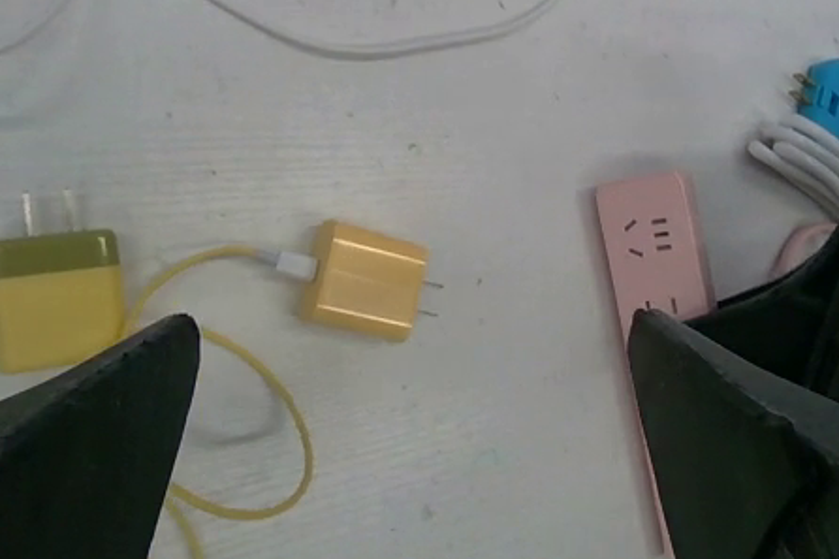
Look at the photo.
| forward gap from the gripper tips along the approach axis to the yellow USB cube seen at column 53, row 285 | 6 centimeters |
| forward gap from the gripper tips along the approach axis to the pink power strip seen at column 646, row 213 | 17 centimeters |
| the yellow USB cube seen at column 53, row 285 left-right relation to gripper | left |
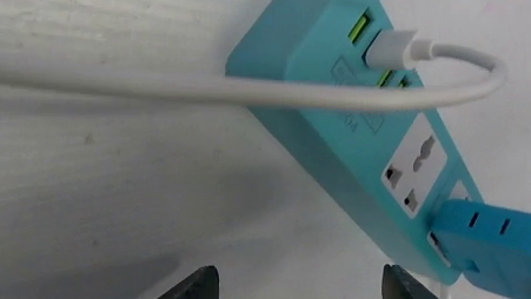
| the plug seen at column 522, row 257 left-right relation to gripper | right |
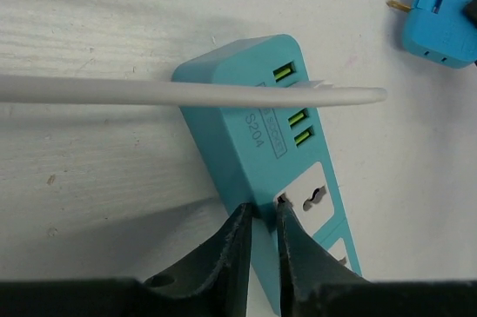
| the plug seen at column 440, row 34 left-right relation to gripper | right |
